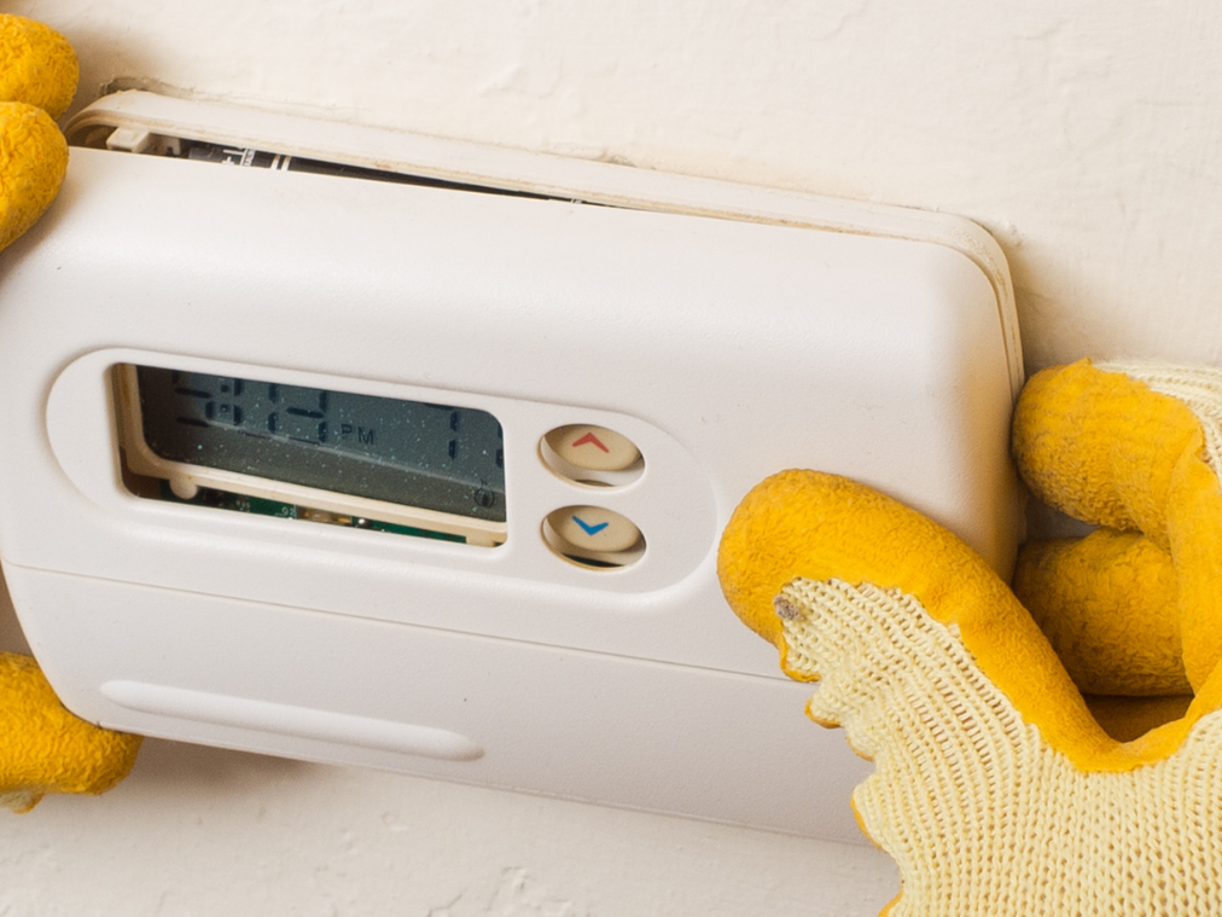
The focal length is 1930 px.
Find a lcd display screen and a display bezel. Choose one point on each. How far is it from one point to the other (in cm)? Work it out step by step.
Lcd display screen: at (327, 439), depth ≈ 27.1 cm
Display bezel: at (269, 485), depth ≈ 27.8 cm
Offset across the image ≈ 1.1 cm
Depth offset = 27.8 − 27.1 = 0.7 cm
Total distance = √(offset across the image² + depth offset²) = √(1.1² + 0.7²) = 1.3 cm
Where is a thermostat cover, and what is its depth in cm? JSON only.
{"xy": [482, 347], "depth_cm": 24.2}
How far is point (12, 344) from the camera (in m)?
0.26
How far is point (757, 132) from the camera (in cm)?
26.2
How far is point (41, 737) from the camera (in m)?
0.30
